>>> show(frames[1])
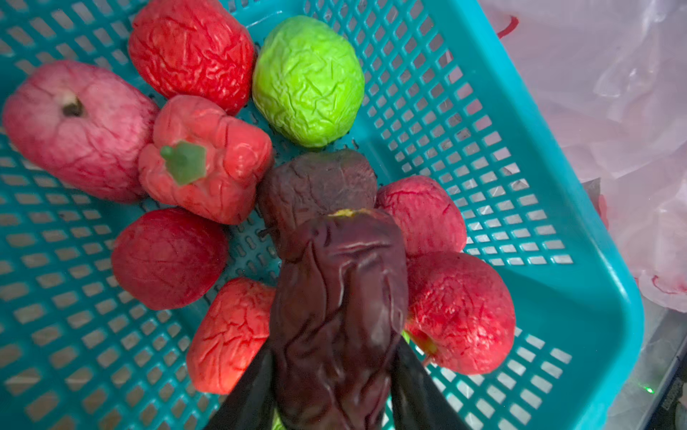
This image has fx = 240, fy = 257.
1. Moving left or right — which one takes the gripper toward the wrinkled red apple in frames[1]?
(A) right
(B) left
B
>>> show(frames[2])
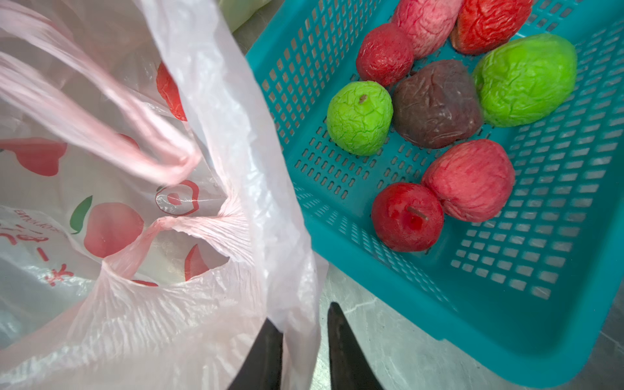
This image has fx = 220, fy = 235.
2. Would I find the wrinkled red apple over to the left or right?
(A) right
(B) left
A
